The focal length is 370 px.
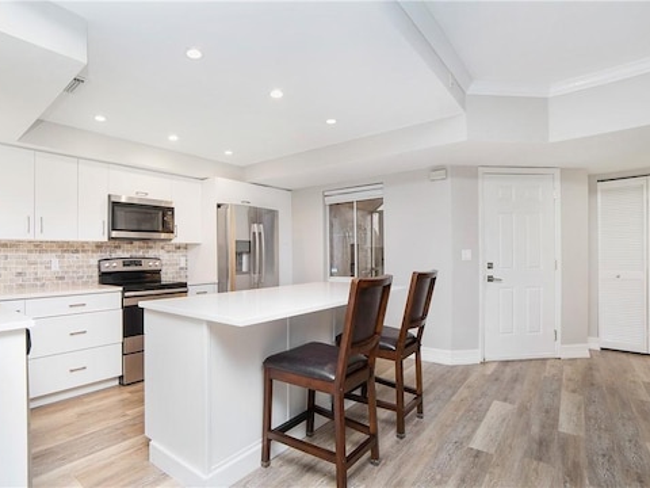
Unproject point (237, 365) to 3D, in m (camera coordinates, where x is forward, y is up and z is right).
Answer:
(1.87, -0.63, -0.46)

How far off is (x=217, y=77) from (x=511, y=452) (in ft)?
9.32

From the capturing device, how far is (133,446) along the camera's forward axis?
210cm

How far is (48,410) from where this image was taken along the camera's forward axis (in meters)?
2.53

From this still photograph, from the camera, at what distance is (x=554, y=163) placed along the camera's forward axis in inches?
159

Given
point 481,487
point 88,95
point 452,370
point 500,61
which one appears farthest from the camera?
point 452,370

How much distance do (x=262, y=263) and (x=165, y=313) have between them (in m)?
2.62

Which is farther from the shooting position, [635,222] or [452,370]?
[635,222]

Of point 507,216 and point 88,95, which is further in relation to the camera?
point 507,216

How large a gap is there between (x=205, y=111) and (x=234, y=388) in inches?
79.8

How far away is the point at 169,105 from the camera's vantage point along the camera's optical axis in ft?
8.50

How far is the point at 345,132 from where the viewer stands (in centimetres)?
342

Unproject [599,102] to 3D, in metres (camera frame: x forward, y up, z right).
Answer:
(3.07, 1.08, 2.06)

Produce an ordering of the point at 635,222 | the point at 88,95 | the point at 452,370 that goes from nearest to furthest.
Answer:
the point at 88,95 < the point at 452,370 < the point at 635,222

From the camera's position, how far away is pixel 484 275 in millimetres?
4188

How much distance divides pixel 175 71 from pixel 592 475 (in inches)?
126

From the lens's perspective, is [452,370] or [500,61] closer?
[500,61]

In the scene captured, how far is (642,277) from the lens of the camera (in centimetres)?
450

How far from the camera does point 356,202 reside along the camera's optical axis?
4.76 meters

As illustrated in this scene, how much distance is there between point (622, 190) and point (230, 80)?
15.1 feet

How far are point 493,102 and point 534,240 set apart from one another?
1.78 metres

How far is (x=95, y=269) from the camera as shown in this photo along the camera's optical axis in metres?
3.40

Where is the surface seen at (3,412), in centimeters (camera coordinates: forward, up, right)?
(124, -63, -120)
